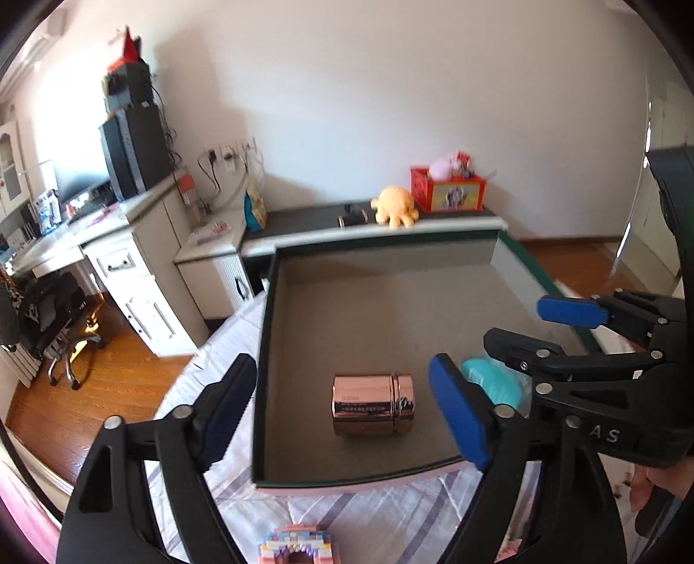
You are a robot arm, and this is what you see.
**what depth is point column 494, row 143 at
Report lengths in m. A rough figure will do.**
Approximately 1.15 metres.

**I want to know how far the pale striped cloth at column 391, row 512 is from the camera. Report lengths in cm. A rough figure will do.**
It's about 13 centimetres away.

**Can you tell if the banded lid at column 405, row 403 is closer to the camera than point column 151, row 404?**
Yep.

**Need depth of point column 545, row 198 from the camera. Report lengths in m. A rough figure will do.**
Depth: 1.39 metres.

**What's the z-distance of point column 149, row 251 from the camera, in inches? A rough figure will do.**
It's roughly 31 inches from the lens.

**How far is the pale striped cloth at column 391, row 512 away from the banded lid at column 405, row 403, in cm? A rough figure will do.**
~8 centimetres

